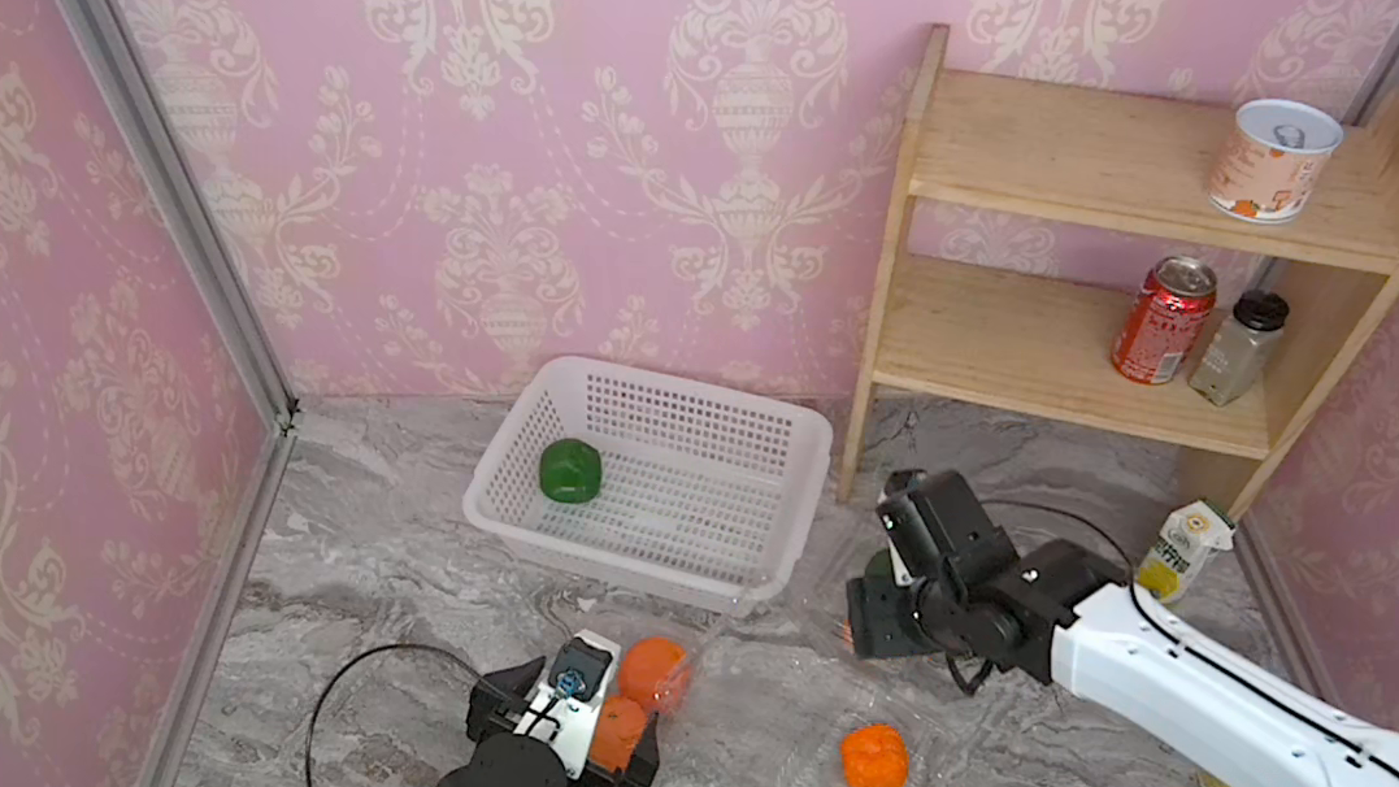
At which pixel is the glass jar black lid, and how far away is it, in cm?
(1232, 373), 89.8 cm
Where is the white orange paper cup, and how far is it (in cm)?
(1271, 170), 72.4 cm
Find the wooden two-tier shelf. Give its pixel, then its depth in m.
(1135, 172), 0.802 m
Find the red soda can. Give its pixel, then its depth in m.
(1159, 327), 0.885 m
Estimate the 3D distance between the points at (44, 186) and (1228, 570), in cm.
122.7
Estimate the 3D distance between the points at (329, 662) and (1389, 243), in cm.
101.7
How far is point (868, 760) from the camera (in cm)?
88.4
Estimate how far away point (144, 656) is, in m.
0.98
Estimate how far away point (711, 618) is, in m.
1.03
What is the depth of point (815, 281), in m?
1.11
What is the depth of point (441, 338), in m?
1.19
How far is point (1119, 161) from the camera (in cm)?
81.8
